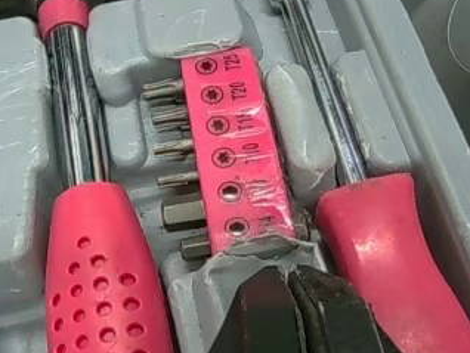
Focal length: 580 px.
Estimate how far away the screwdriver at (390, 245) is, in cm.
10.3
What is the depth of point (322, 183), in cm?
11.0
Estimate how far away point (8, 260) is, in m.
0.102
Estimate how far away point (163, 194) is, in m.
0.116
